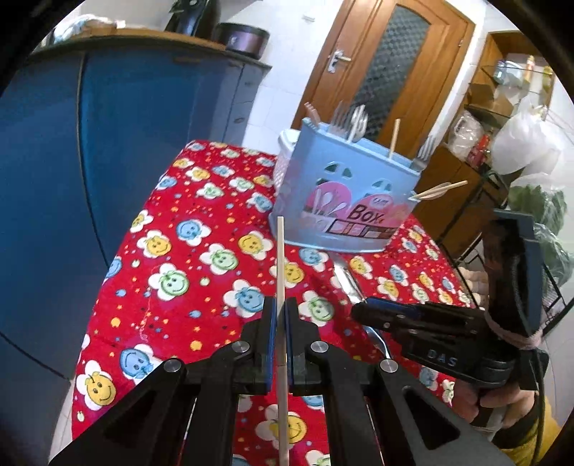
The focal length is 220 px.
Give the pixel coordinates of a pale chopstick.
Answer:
(281, 258)

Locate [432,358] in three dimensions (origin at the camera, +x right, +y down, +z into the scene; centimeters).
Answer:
(8.8, 6.7, 9.5)

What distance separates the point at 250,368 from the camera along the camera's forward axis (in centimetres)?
7.2

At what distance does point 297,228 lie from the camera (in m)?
0.26

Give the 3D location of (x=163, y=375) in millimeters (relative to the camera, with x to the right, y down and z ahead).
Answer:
(-42, 46, 60)

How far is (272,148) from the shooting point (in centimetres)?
147.4

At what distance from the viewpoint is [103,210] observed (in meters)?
0.43

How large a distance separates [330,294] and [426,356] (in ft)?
0.47

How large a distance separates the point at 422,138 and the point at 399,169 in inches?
55.91

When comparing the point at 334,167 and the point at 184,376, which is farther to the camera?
the point at 334,167

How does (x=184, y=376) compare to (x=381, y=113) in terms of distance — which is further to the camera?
(x=381, y=113)

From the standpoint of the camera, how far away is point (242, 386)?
65mm

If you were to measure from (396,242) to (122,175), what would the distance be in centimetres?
67.2

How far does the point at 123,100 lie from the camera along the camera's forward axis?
0.32 meters

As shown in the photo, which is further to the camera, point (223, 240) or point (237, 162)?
point (237, 162)

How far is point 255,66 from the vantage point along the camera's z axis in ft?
3.01

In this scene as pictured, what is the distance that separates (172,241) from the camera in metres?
0.22

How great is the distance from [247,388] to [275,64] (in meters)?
1.57
